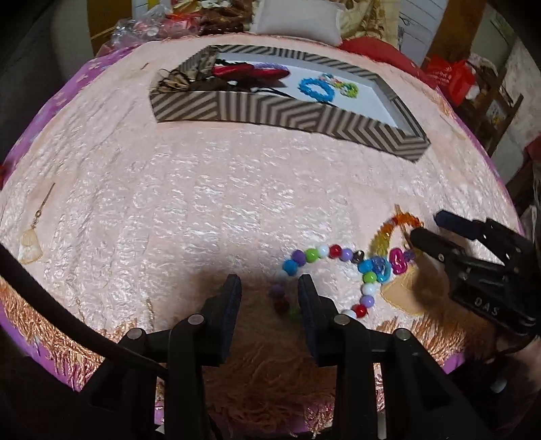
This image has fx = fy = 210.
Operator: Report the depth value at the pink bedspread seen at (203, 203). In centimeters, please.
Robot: Roughly 14.8 centimeters from the viewpoint.
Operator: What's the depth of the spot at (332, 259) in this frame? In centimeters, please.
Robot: 13.9 centimeters.
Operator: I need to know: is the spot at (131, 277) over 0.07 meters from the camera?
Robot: Yes
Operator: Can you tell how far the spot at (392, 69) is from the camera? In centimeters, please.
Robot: Estimated at 44.2 centimeters.
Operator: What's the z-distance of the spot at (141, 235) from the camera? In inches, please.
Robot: 5.1 inches.
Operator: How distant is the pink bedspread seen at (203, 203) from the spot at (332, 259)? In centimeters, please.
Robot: I get 10.2 centimeters.
